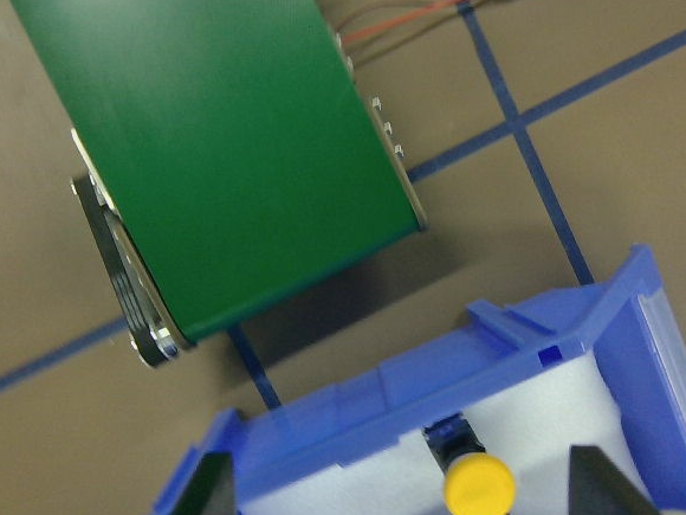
Prompt: Find the distance between point 431,366 and the camera. Give it in millimeters.
Response: 315 millimetres

Prompt: depth from camera for point 646,120
Give it in millimeters.
Response: 377 millimetres

Prompt: From the camera, how far is point 582,264 in millimeters?
Response: 383 millimetres

Prompt: Work out how far point 394,335 is from the camera's viewpoint. Give it in millimeters.
Response: 386 millimetres

Prompt: is point 424,323 closer than 900 millimetres to the camera
Response: yes

Prompt: Depth estimate for point 116,455, please. Give it in millimeters.
Response: 390 millimetres

Prompt: how far away is point 567,284 from the camera in this shot
Give it in millimeters.
Response: 385 millimetres

